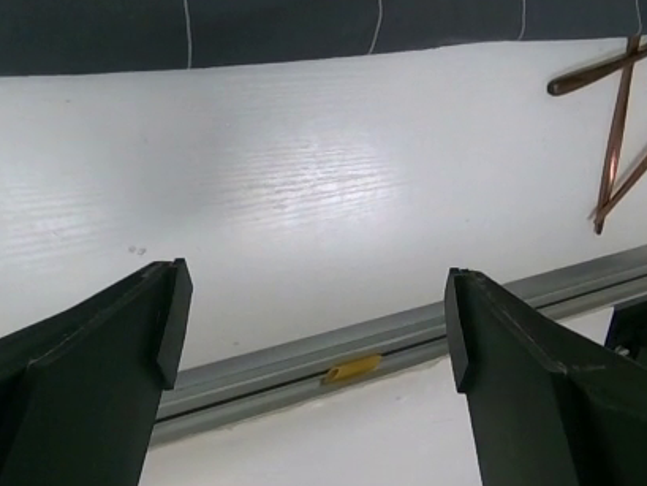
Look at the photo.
the point at <307, 138> depth from viewpoint: 34.2 cm.
the point at <559, 415> vs the point at <147, 358> nearer camera: The point at <559, 415>.
the point at <277, 157> observed depth: 33.9 cm.
depth to the point at <5, 125>: 27.3 cm.
depth of the point at <52, 239>: 30.4 cm.
the point at <427, 8> z distance from camera: 32.7 cm.
